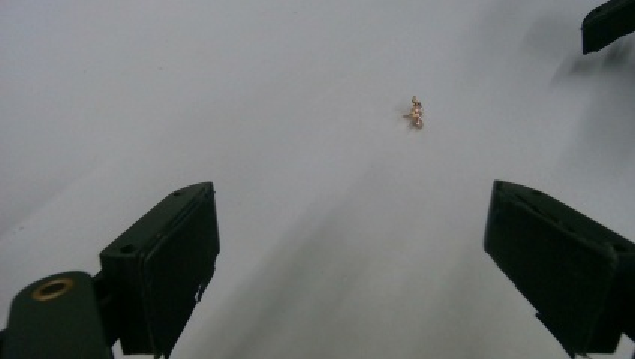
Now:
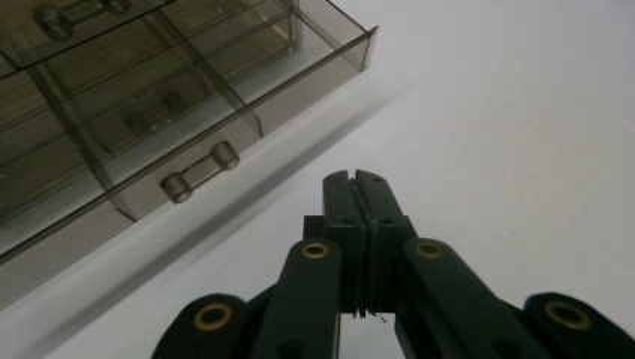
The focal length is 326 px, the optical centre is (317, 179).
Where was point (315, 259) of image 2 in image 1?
on the gripper
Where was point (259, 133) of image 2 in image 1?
out of view
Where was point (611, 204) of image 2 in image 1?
out of view
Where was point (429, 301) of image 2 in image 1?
on the gripper
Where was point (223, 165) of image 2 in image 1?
out of view
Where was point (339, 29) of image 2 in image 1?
out of view
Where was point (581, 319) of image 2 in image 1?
on the gripper
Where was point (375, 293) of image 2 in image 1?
on the gripper
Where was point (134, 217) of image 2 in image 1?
out of view
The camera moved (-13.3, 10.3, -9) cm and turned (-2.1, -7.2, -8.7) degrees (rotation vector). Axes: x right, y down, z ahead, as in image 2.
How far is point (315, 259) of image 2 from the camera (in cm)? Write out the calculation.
Same point in image 1: it moves with the camera, so can't triangulate
Depth by eye ≈ 7.0 cm
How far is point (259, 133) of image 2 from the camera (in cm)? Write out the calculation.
Same point in image 1: out of view, so can't triangulate
Depth by eye ≈ 16.4 cm
